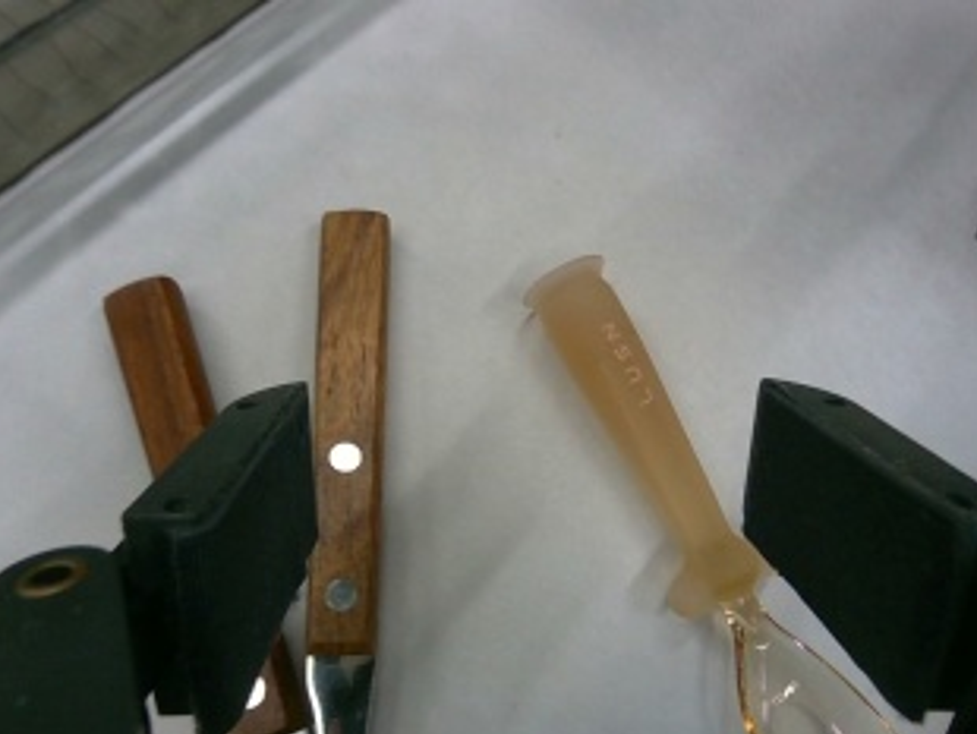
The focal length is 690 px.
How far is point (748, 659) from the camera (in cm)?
14.4
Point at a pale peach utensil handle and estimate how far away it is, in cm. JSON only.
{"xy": [575, 300], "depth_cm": 15.4}
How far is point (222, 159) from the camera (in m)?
0.17
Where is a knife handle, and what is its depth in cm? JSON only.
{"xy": [354, 228], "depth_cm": 15.9}
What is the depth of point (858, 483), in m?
0.08
